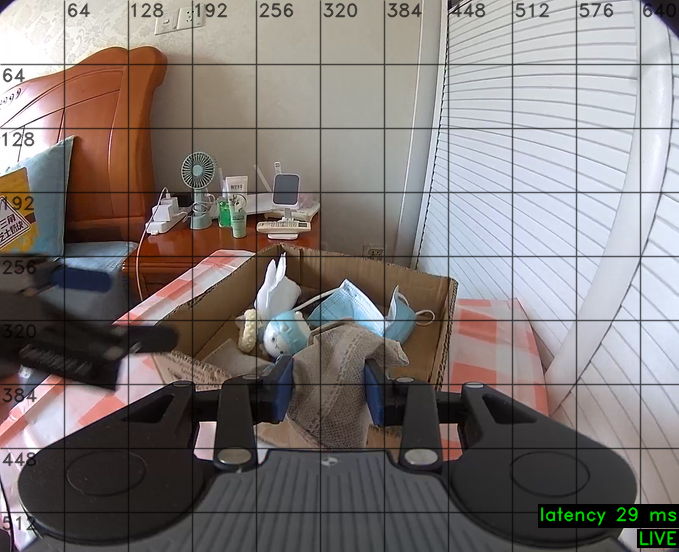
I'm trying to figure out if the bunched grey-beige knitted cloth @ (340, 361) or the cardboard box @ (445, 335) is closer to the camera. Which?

The bunched grey-beige knitted cloth.

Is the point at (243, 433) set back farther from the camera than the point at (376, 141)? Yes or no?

No.

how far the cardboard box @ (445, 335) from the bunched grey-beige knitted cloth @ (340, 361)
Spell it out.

Seven inches.

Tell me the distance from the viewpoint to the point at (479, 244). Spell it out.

Twenty-five inches.

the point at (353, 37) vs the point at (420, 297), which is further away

The point at (353, 37).

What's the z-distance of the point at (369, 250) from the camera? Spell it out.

Forty-four inches.

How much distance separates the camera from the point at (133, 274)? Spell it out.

Twenty-six inches.

